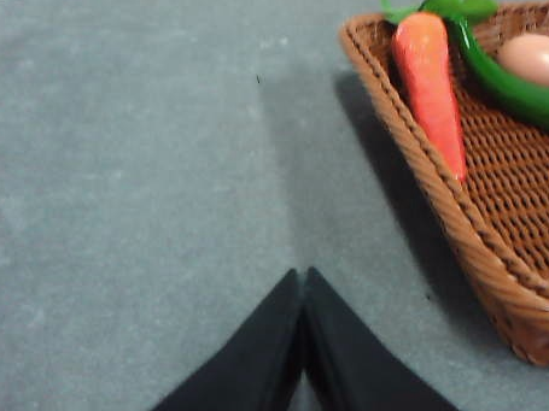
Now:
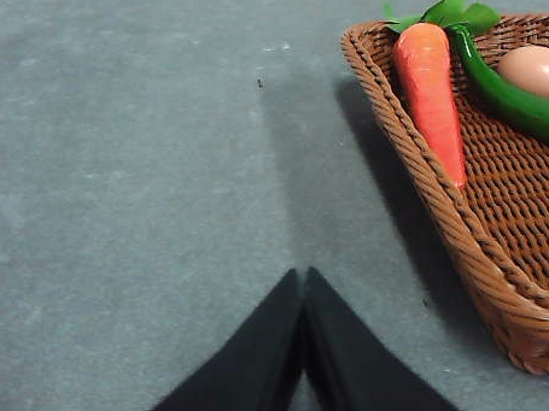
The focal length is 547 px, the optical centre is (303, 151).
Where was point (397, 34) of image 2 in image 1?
[395, 26]
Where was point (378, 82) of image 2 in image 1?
[376, 75]
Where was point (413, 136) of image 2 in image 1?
[412, 129]
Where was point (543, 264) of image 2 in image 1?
[545, 254]
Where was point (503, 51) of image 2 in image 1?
[502, 40]
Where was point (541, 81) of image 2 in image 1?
[540, 70]
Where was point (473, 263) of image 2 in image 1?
[474, 255]
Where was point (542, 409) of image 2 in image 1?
[546, 400]
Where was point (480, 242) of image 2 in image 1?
[481, 234]
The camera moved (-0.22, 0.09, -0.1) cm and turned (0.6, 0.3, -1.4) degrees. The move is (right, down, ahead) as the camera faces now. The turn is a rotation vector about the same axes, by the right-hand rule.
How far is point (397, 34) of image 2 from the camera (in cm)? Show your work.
In image 1: (395, 26)
Lens distortion: small
Corrected for the turn = (395, 26) rotated by (-0.6, -0.3, 1.4) degrees = (395, 34)
Parallax in x = 395 − 397 = -2 px, too small to triangulate
Estimated depth ≈ 42.2 cm
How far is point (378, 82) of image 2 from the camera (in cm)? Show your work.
In image 1: (376, 75)
Lens distortion: small
Corrected for the turn = (376, 75) rotated by (-0.6, -0.3, 1.4) degrees = (375, 83)
Parallax in x = 375 − 378 = -3 px, too small to triangulate
Estimated depth ≈ 34.1 cm
